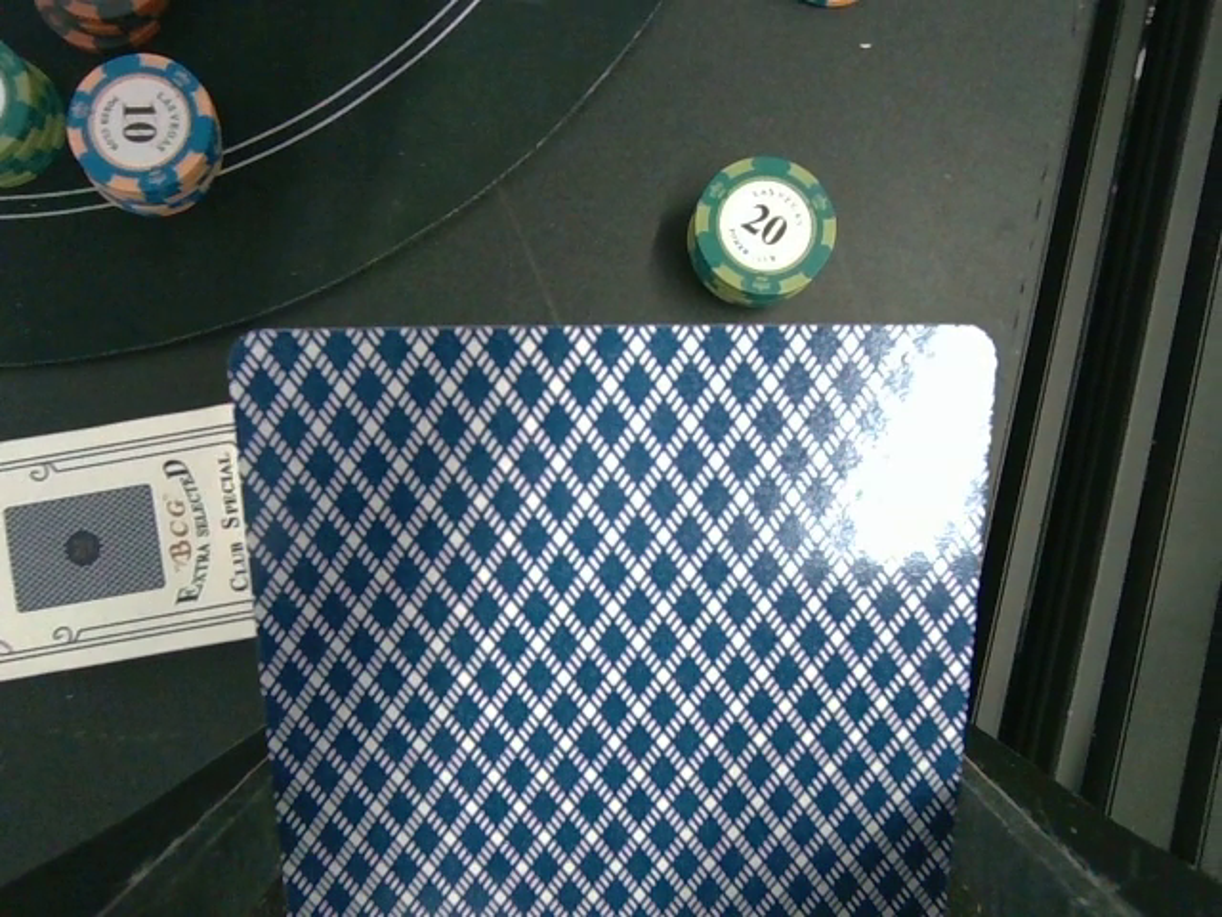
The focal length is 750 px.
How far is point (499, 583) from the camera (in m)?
0.06
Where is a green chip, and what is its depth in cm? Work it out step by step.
Location: (760, 234)
Opposite edges: (762, 157), (762, 304)
Size in pixels = 304 - 157 = 147 px
Physical size ≈ 4.2 cm
Distance = focal length * physical size / size in pixels = 750 * 4.2 / 147 = 21.4 cm
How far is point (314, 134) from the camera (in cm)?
22.7
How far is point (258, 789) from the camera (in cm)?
6.5
